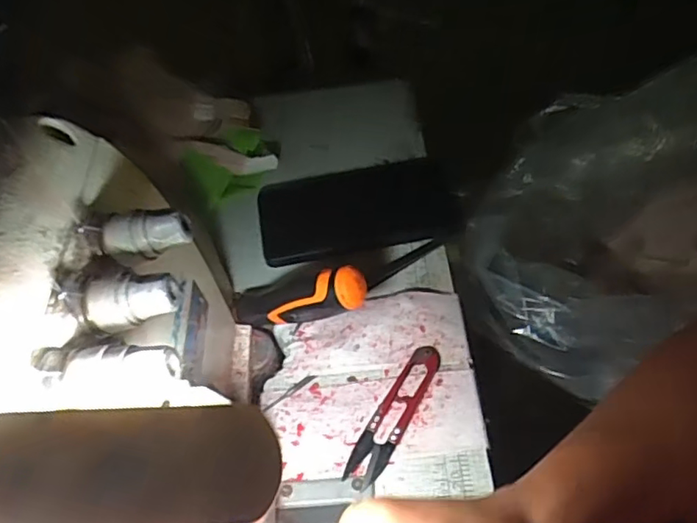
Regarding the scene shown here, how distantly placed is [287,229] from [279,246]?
17 millimetres

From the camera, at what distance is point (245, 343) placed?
0.41 meters

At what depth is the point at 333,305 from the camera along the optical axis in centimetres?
37.3

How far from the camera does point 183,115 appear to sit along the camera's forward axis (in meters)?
0.47

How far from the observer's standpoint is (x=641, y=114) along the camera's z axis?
540 mm

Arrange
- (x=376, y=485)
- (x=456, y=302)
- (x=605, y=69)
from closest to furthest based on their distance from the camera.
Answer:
(x=376, y=485), (x=456, y=302), (x=605, y=69)

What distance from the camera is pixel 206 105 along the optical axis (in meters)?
0.47

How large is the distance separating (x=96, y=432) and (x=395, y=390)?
267 mm

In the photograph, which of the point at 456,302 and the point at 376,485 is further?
the point at 456,302

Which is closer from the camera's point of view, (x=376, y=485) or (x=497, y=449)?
(x=376, y=485)

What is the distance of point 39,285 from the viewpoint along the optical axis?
212mm

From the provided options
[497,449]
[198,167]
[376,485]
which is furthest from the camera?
[497,449]

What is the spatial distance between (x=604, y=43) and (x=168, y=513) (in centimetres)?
63.0

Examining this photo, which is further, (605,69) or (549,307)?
(605,69)

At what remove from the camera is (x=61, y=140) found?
0.25 metres

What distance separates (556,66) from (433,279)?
0.31 metres

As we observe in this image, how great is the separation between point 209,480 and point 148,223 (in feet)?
0.41

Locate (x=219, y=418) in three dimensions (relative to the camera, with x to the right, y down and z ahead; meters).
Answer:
(-0.035, 0.043, 0.157)

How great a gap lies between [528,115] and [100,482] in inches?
24.95

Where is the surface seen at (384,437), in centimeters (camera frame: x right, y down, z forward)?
(2.3, 11.3, 37.2)

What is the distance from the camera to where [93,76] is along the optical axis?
43.7 cm

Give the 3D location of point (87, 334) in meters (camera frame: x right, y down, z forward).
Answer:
(-0.100, 0.028, 0.223)

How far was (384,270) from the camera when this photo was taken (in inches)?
17.98
